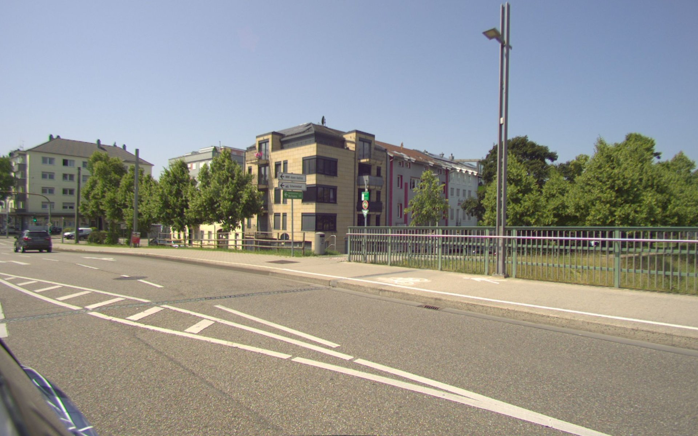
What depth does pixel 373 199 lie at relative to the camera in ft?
132

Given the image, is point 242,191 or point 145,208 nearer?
point 242,191

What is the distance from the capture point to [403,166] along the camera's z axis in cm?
4403

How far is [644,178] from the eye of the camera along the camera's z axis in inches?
1125

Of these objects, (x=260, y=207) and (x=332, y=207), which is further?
(x=332, y=207)

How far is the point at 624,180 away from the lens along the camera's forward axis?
78.3 feet

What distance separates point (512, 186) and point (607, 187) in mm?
6650

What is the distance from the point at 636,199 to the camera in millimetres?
24101

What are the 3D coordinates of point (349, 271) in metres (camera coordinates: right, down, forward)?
(0.17, 1.62, 10.96)

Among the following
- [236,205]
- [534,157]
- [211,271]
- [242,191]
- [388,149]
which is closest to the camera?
[211,271]

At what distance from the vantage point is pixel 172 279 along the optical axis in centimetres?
1024

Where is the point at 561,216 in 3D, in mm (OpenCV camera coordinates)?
(20212, -17, 33688)

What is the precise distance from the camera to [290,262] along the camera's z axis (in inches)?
564

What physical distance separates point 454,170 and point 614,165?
2670 cm

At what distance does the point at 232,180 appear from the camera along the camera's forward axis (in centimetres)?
2539

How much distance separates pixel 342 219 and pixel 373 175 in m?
6.76

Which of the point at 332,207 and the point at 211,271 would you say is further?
the point at 332,207

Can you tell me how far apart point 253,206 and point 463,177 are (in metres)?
38.7

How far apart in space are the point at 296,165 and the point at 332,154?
3864 mm

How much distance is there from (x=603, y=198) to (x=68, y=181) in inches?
3488

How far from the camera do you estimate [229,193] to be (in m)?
24.1

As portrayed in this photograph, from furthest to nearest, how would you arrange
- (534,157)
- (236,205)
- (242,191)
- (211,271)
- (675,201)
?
1. (534,157)
2. (675,201)
3. (242,191)
4. (236,205)
5. (211,271)

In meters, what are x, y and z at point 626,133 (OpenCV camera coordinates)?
(38.79, -11.01, 49.64)
